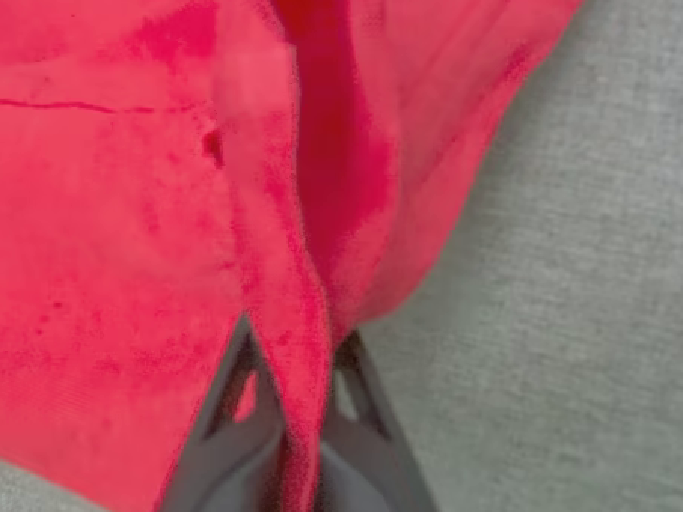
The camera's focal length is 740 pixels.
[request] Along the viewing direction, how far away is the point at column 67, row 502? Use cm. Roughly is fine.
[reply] around 16 centimetres
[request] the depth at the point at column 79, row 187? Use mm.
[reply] around 158 millimetres
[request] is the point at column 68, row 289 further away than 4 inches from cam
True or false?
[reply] true
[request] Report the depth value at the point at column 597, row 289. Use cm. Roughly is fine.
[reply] around 16 centimetres
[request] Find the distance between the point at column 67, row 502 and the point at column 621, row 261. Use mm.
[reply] around 132 millimetres
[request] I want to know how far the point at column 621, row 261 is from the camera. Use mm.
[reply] around 156 millimetres
